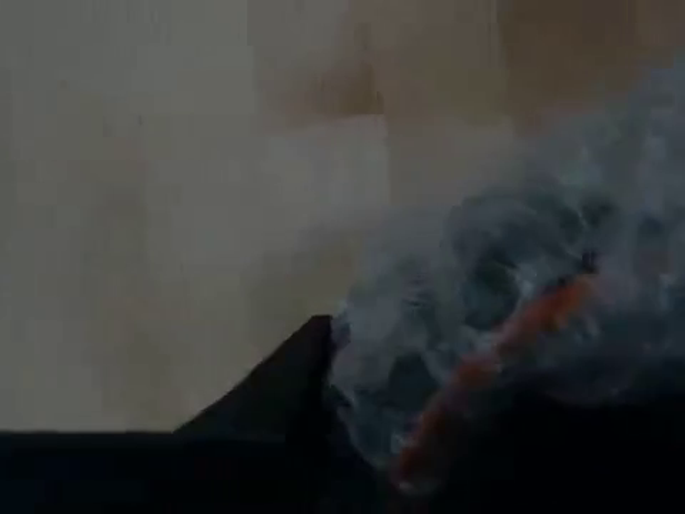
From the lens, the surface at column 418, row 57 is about 16 cm away.
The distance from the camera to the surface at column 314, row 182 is 16 cm.
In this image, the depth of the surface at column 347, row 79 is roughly 16 cm.
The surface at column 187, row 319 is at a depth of 16 cm.
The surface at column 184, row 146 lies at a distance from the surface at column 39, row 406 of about 11 cm.
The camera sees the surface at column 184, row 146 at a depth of 16 cm.
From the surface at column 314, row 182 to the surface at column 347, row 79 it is 4 cm.
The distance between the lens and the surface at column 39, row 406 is 17 cm.
